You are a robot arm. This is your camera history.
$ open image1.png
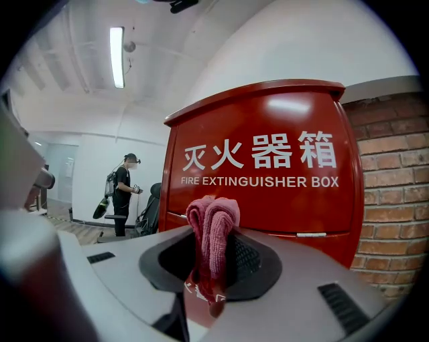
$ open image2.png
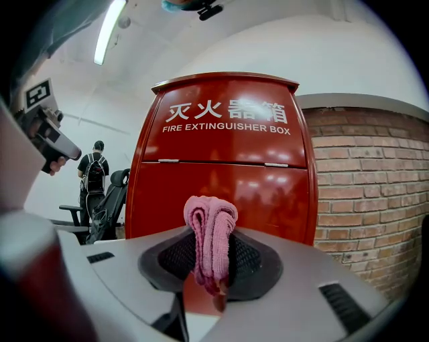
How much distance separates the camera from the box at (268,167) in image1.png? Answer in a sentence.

The box at (268,167) in image1.png is at a depth of 4.4 inches.

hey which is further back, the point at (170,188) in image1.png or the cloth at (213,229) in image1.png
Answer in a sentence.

Of the point at (170,188) in image1.png and the cloth at (213,229) in image1.png, the one with the larger depth is the point at (170,188) in image1.png.

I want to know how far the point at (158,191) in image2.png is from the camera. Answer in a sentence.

The distance from the camera to the point at (158,191) in image2.png is 5.8 inches.

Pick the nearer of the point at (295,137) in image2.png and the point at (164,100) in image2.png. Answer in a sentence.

The point at (295,137) in image2.png and the point at (164,100) in image2.png differ in depth, and the closer of them is the point at (295,137) in image2.png.

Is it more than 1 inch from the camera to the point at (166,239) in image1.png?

Yes.

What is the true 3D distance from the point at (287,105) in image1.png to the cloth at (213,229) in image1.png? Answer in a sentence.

Measured point to point, the point at (287,105) in image1.png and the cloth at (213,229) in image1.png are 6.9 inches apart.

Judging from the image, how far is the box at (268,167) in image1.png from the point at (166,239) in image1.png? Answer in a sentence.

The real-world distance between the box at (268,167) in image1.png and the point at (166,239) in image1.png is approximately 4.9 inches.

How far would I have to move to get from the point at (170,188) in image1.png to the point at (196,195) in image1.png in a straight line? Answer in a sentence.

From the point at (170,188) in image1.png to the point at (196,195) in image1.png it is 2.5 inches.

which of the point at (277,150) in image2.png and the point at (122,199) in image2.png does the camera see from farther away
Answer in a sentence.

When the point at (277,150) in image2.png and the point at (122,199) in image2.png are compared by camera distance, the farther is the point at (122,199) in image2.png.

